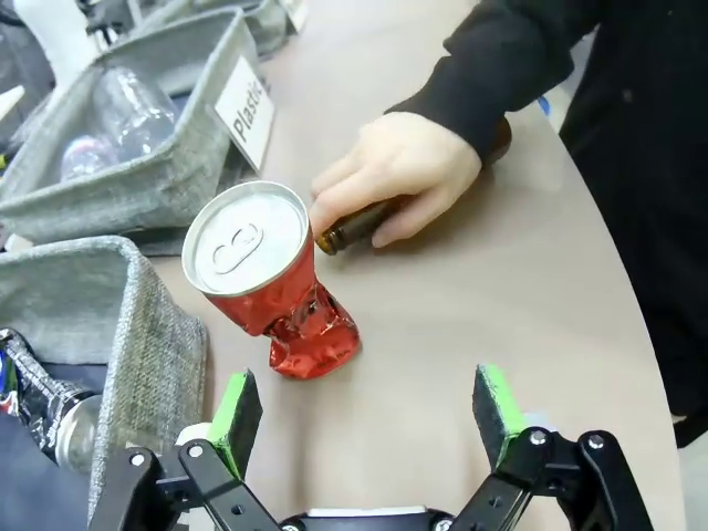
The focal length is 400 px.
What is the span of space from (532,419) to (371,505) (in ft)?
0.42

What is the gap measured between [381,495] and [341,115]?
356 mm

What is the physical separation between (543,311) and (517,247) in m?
0.06

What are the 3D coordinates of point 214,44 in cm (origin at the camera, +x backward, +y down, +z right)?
(-41.7, -28.2, -17.3)

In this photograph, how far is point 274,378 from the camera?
0.785ft

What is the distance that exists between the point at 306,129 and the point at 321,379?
0.867 feet

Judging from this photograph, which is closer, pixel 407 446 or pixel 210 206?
pixel 210 206

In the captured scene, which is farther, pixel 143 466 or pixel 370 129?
pixel 370 129

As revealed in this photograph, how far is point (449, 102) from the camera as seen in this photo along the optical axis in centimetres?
24.9

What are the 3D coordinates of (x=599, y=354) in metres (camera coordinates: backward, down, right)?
(-0.229, 0.054, 0.162)

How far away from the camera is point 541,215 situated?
30.3 cm

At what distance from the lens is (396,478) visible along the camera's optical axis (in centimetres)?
19.9

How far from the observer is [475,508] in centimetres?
7.2

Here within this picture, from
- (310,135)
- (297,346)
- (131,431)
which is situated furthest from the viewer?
(310,135)

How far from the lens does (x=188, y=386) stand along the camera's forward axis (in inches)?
8.01

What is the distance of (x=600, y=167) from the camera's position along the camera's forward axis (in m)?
0.31

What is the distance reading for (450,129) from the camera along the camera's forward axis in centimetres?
25.0
